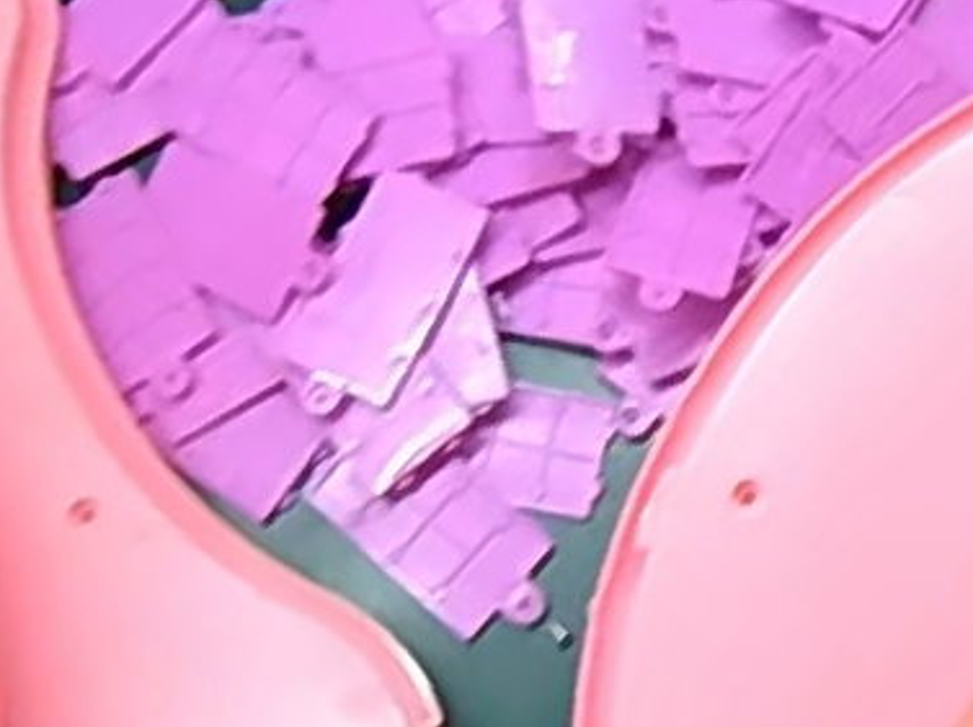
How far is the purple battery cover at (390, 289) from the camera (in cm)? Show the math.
Opposite edges: (434, 184), (314, 383)
True size: about 6.1 cm
Size in pixels = sqrt((434 - 314)^2 + (383 - 184)^2) = 232 px
Focal length: about 1610 px
Depth = focal length * true size / size in pixels = 1610 * 6.1 / 232 = 42.3 cm
